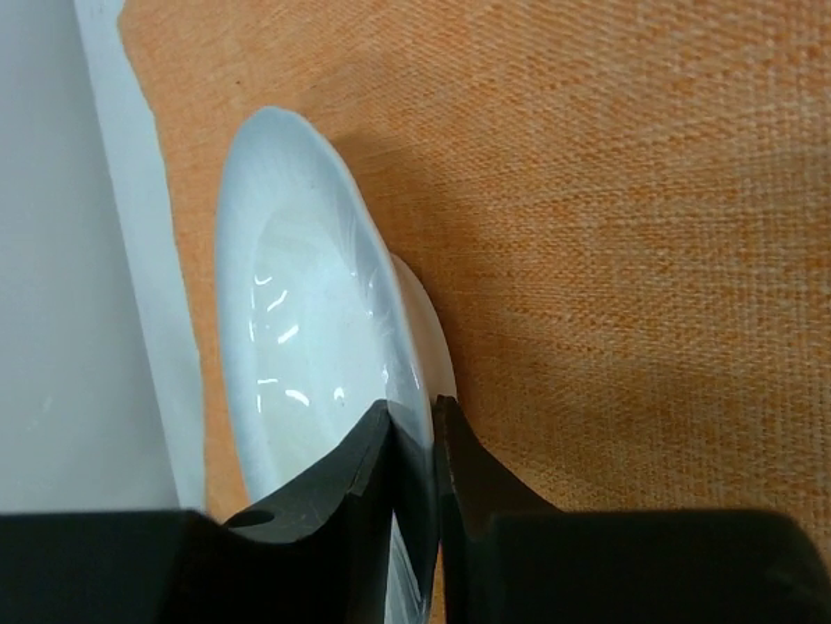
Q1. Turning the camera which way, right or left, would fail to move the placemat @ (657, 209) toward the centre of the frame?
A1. left

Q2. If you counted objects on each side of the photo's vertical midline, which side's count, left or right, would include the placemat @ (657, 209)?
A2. right

